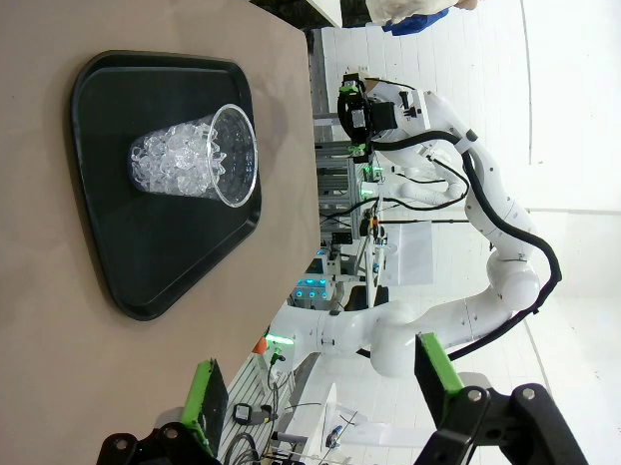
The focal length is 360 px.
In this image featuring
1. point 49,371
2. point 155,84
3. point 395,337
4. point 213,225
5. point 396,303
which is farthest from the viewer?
point 396,303

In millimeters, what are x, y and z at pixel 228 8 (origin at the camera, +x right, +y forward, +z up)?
(-126, 466, 343)

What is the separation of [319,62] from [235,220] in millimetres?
3804

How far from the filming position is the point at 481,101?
3350mm

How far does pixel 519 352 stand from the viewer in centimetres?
319.1

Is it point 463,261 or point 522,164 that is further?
point 463,261

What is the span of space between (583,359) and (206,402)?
4088 mm

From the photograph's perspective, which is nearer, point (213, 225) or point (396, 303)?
point (213, 225)

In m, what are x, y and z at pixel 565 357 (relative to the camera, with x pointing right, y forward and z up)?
(2.621, 2.874, -1.253)

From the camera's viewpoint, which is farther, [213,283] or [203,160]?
[213,283]

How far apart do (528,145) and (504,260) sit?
3.455 metres

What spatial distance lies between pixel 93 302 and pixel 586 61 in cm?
444.6

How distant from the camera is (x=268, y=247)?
0.675 m

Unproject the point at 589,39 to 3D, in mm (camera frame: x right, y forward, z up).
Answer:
(2982, 2604, 2154)

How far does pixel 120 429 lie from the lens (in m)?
0.297

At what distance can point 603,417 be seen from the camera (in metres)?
2.056

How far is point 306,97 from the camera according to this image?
0.853 metres

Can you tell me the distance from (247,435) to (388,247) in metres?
2.038

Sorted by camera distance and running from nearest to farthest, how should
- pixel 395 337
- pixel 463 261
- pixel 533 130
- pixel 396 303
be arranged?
pixel 395 337, pixel 396 303, pixel 533 130, pixel 463 261

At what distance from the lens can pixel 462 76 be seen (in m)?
3.315

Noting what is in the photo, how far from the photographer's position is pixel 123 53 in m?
0.275

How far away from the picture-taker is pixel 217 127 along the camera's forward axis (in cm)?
32.9

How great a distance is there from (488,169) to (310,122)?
0.461 metres
